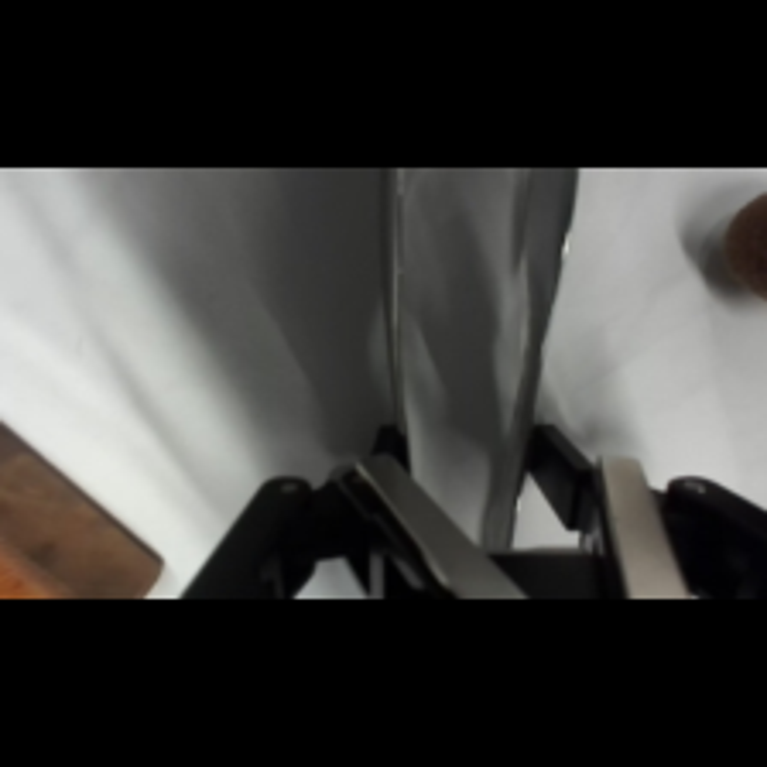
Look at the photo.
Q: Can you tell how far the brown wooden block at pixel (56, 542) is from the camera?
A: about 14.1 cm
